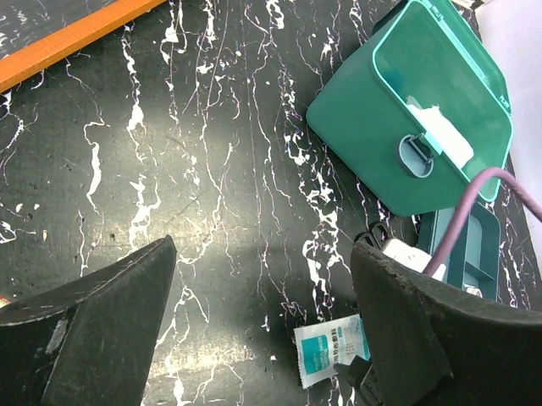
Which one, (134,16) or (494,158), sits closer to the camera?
(134,16)

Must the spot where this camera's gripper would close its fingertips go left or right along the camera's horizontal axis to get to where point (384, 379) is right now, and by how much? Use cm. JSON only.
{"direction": "right", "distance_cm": 4.0}

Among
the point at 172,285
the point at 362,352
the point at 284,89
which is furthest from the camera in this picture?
the point at 284,89

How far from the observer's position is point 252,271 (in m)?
0.346

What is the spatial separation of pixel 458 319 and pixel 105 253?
28.1 centimetres

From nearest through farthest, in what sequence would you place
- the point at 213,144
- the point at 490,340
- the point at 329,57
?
the point at 490,340
the point at 213,144
the point at 329,57

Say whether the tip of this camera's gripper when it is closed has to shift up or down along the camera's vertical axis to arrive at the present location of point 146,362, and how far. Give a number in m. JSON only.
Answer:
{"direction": "down", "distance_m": 0.036}

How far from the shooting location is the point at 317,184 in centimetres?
41.1

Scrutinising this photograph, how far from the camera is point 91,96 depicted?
0.306m

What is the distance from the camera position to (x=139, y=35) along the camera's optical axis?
0.342 meters

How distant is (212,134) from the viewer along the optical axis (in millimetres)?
358

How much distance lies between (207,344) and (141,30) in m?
0.324

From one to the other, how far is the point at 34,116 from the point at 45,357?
288mm

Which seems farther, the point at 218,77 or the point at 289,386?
the point at 218,77

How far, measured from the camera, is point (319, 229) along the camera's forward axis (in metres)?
0.398

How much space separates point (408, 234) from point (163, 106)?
36.5 cm

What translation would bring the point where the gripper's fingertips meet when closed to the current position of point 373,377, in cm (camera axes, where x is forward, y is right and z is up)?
(10.0, 8.4, -11.2)

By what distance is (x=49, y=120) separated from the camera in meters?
0.285

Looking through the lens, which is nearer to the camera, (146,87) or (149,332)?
(149,332)

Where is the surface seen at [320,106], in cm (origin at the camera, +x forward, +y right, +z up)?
(39.3, 6.6, 11.8)

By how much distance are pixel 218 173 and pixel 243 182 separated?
0.029 m

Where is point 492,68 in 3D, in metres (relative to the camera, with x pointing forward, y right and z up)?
(0.532, 0.370, 0.223)

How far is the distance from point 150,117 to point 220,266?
163mm

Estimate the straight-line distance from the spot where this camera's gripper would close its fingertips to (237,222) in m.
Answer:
0.202

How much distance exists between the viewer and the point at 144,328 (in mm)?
113

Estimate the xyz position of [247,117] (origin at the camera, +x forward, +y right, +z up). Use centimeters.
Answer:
(38.4, -2.0, 10.2)

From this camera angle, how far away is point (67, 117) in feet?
0.959
